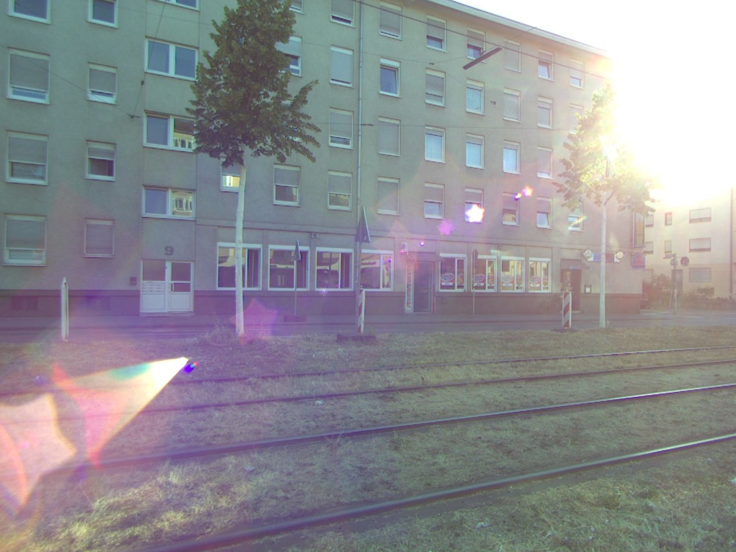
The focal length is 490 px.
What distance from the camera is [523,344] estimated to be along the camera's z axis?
11.2 meters

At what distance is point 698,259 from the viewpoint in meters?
48.7

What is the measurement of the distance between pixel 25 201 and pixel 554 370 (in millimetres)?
17423

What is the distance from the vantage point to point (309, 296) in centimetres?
2147

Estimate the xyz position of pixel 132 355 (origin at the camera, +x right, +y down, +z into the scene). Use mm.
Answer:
(-3860, 1245, 7970)

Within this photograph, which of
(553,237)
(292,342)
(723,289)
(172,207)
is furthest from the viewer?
(723,289)

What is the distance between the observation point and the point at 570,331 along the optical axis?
45.1 feet

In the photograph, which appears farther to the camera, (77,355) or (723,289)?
(723,289)

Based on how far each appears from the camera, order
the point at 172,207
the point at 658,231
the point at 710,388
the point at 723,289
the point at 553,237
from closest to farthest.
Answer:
the point at 710,388, the point at 172,207, the point at 553,237, the point at 723,289, the point at 658,231

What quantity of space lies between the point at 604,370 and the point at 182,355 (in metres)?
7.03

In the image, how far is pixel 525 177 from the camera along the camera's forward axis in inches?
1079

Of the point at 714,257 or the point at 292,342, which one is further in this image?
the point at 714,257

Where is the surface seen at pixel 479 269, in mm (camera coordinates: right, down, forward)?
(5845, -297, 26133)

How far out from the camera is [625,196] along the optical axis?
15.3 m

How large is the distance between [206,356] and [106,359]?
5.03 ft

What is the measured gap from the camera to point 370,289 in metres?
22.9

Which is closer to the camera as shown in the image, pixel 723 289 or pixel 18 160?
pixel 18 160

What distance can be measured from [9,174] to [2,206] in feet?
3.56

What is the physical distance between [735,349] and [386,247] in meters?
14.4

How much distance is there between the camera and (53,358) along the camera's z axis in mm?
7414

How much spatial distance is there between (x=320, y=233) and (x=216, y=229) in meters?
4.54

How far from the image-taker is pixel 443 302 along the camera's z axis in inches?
982

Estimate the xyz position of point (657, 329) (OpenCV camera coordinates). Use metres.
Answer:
(8.58, 1.52, 14.92)
